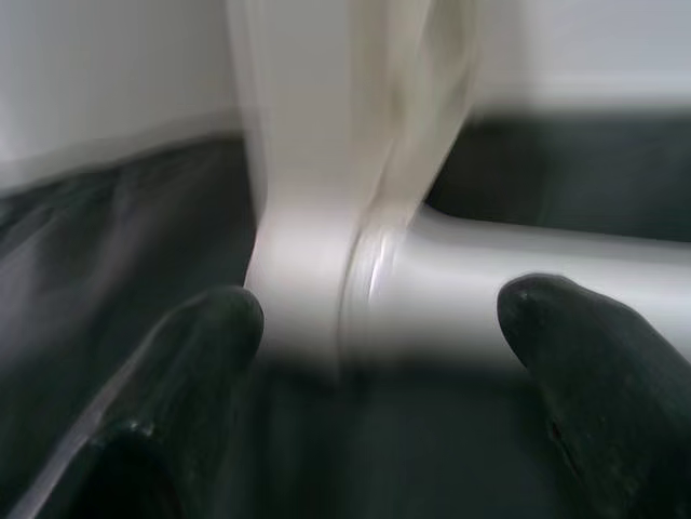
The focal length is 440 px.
Seen from the camera, the spot at pixel (577, 331) lies at a depth of seven centimetres.
By my estimate, the spot at pixel (197, 381) is seven centimetres from the camera.
Seen from the camera, the spot at pixel (540, 356) lies at a depth of nine centimetres.
The 3D distance between the spot at pixel (197, 381) and the spot at pixel (648, 360) comes to seven centimetres.
The camera sees the spot at pixel (592, 370) at a depth of seven centimetres.
From the viewpoint of this photo, the spot at pixel (188, 366) is seven centimetres away.
